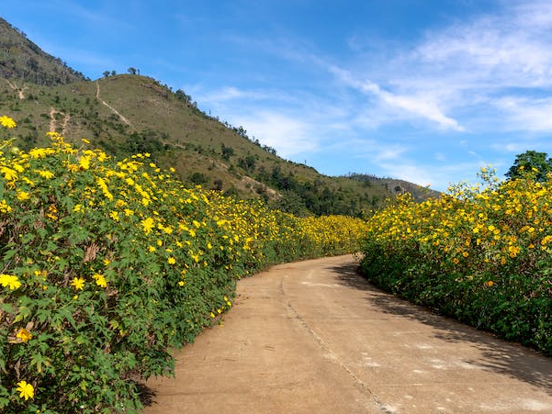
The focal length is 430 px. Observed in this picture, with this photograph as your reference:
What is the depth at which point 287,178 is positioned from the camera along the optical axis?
2967 inches

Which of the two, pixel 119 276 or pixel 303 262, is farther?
pixel 303 262

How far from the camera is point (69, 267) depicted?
292cm

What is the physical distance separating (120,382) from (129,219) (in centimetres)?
136

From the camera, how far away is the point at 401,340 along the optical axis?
6.42 metres

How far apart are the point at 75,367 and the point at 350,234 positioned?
28.1 metres

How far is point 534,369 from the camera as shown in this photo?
5024 mm

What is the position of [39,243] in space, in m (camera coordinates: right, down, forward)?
(-1.43, 0.23, 2.88)

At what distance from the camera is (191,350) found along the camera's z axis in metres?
6.04

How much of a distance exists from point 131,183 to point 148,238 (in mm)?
659

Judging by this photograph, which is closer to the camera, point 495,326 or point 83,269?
point 83,269

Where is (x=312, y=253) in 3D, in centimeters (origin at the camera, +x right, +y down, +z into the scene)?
(225, 281, 2569)

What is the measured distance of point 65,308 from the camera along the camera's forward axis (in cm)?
241

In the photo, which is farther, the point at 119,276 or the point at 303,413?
the point at 303,413

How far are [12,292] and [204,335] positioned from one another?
15.1 feet

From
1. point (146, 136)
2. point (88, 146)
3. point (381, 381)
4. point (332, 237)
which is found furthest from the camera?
point (146, 136)

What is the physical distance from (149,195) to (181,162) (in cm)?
6272

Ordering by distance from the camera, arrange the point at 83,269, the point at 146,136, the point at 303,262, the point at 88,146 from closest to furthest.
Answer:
the point at 83,269 → the point at 88,146 → the point at 303,262 → the point at 146,136

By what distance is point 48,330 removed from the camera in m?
2.56

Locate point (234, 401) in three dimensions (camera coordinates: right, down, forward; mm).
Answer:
(-386, 1891, 4246)

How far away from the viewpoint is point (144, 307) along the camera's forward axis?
3440 mm

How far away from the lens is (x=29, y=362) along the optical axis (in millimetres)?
2438

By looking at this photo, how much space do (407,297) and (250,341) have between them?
6.01m
